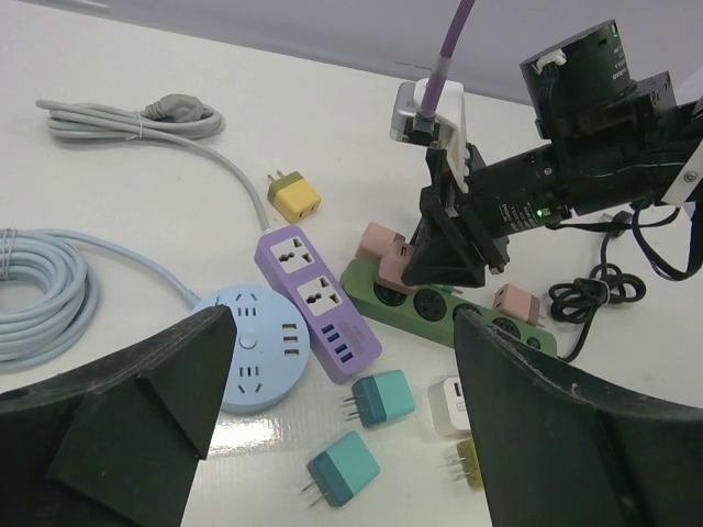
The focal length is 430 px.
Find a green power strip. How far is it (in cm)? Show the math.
Position in the image: (423, 313)
Endpoints: (438, 342), (456, 297)
Apparent size = √((456 - 438)² + (342 - 297)²) = 48 px
Real size ≈ 5.2 cm
Depth = focal length × real size / apparent size = 430 × 5.2 / 48 = 46.6 cm
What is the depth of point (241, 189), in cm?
47.6
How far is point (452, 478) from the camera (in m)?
0.392
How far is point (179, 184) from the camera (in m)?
0.453
